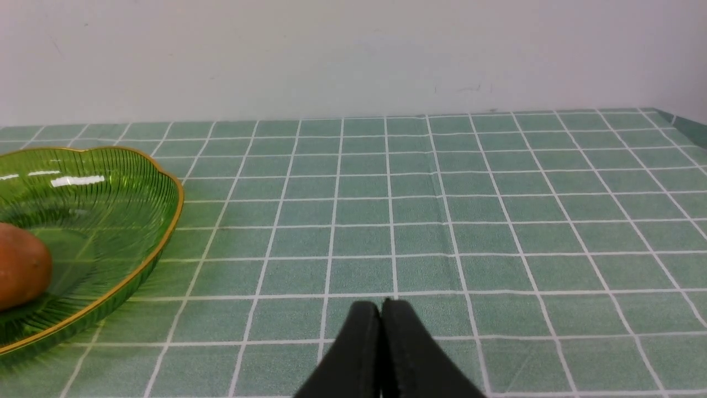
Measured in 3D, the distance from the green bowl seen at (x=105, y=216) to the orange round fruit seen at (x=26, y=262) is 11.0 centimeters.
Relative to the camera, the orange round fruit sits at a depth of 31.7 centimeters.
